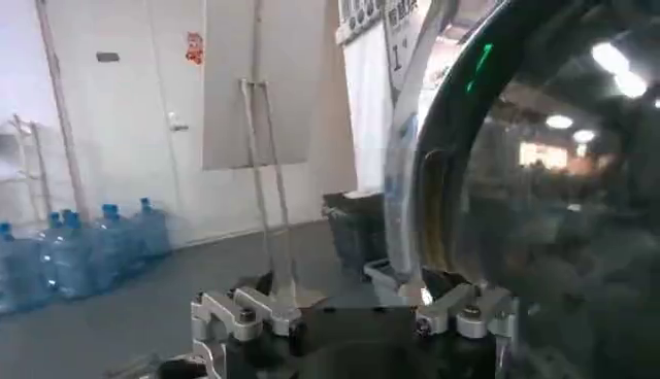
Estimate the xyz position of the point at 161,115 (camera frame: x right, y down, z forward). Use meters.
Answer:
(-1.268, -0.590, 2.493)

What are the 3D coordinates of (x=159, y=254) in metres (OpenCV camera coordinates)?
(-1.195, 0.401, 2.323)

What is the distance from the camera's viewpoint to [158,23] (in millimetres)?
2502

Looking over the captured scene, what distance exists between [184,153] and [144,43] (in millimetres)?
838

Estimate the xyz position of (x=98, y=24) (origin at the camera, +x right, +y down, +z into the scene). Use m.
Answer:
(-1.630, -1.189, 2.336)

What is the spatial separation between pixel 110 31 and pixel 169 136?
2.653 feet

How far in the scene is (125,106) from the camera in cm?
239.3

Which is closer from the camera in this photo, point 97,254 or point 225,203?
point 97,254

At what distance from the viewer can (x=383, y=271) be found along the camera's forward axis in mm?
1093

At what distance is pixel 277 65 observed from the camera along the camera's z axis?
134.6 centimetres

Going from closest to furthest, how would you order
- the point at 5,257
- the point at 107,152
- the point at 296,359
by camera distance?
the point at 296,359
the point at 5,257
the point at 107,152

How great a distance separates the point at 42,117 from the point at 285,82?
6.102ft

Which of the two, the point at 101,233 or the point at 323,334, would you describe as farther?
the point at 101,233

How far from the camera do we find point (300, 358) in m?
0.118

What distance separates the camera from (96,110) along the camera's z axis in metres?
2.316

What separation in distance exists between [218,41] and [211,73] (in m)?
0.112

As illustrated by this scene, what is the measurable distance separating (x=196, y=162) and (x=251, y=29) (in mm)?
1570

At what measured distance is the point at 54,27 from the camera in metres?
2.224

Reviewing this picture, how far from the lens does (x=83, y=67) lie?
7.513ft

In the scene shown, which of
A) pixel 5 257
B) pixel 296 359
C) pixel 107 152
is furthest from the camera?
pixel 107 152

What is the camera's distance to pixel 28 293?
5.687 feet

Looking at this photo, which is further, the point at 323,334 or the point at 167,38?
the point at 167,38

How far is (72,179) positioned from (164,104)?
0.790 meters
